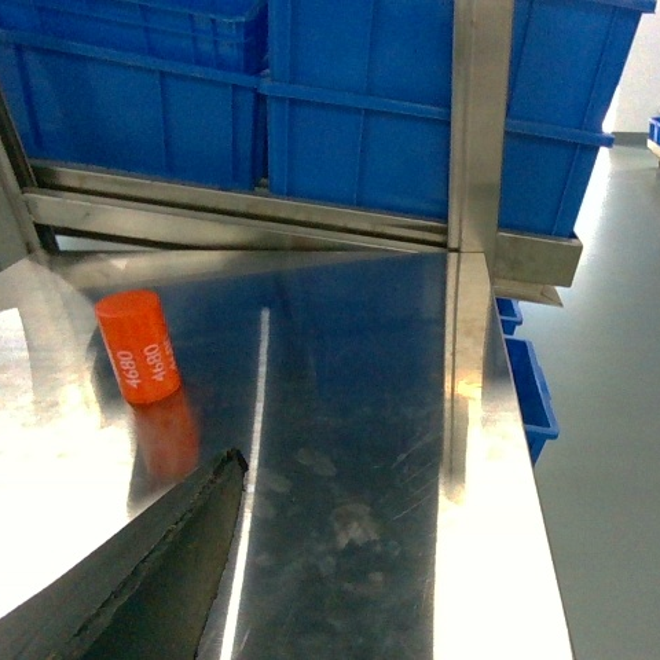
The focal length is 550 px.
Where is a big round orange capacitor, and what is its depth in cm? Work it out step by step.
Location: (132, 323)
Edge pixels: (124, 291), (152, 402)
Size in pixels = √((152 - 124)² + (402 - 291)²) = 114 px
Real size ≈ 9.3 cm
Depth = focal length · real size / size in pixels = 550 · 9.3 / 114 = 44.9 cm
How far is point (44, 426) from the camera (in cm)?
42.9
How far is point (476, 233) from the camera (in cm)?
73.3
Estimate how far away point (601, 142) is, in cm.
73.2
